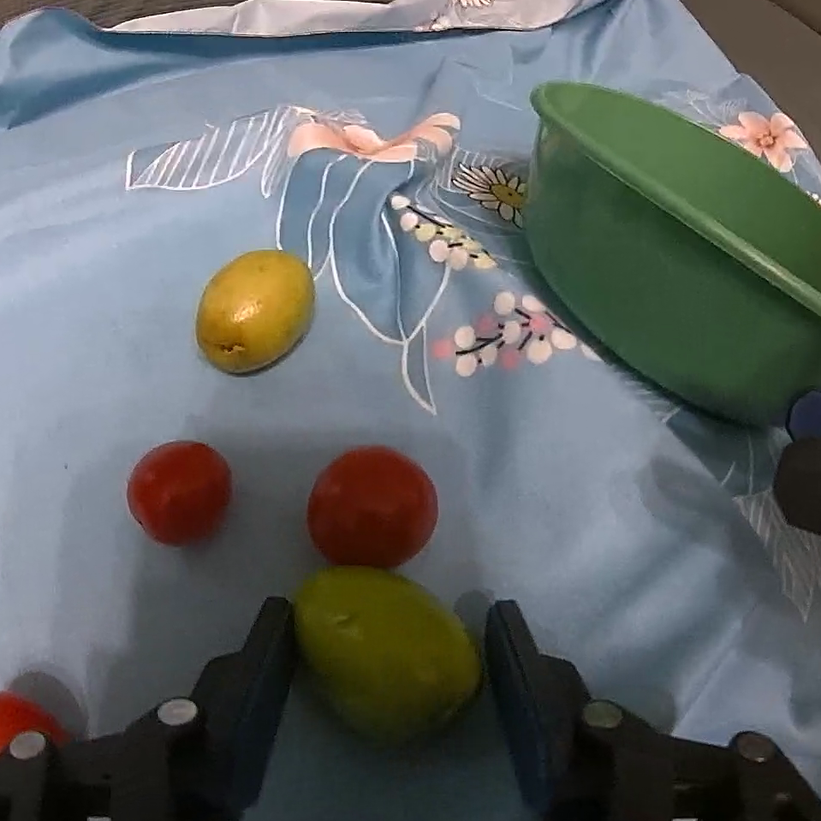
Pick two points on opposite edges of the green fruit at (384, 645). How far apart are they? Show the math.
Physical size: about 3.0 cm
Edges: (324, 694), (439, 602)
Size in the image = sqrt((439 - 324)^2 + (694 - 602)^2) = 147 px
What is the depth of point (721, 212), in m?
0.25
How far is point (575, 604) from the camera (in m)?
0.12
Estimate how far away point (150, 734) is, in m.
0.07
